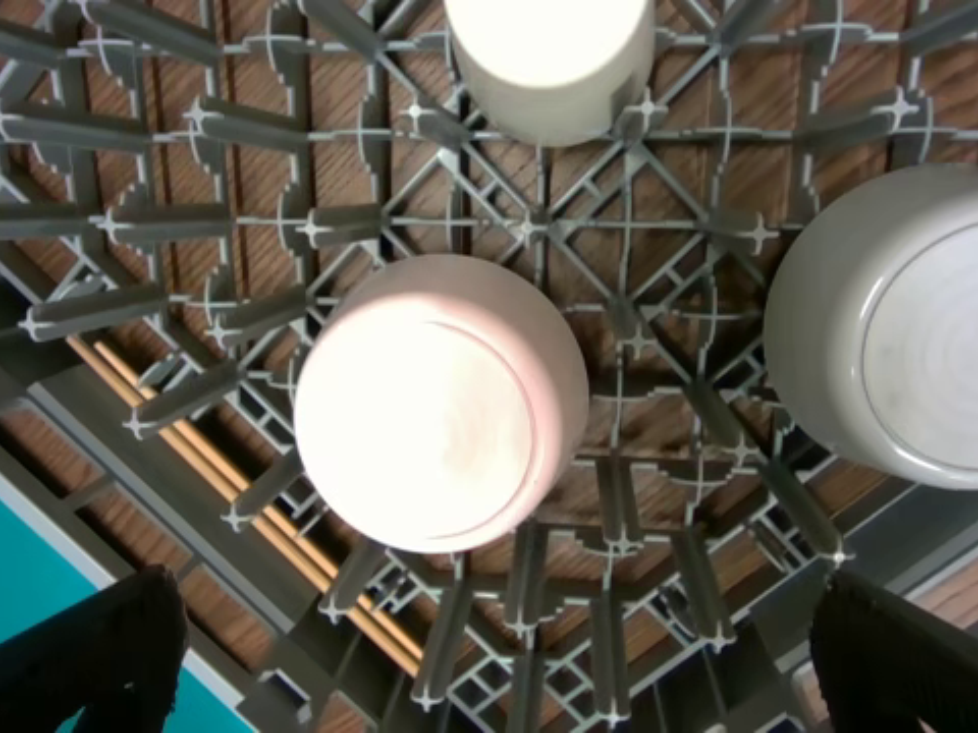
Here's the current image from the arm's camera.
> The small white cup at [553, 53]: left or right of the hand? Return JSON.
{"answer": "right"}
> lateral/vertical alignment correction for the white bowl at [960, 312]
(Unit: m) Return JSON. Count right and down as positive.
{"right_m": 0.145, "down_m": -0.001}
> In the eye-in-hand camera, how far vertically is the small white cup at [553, 53] from the gripper's approach line in m? Return JSON. Count down as positive.
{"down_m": -0.074}
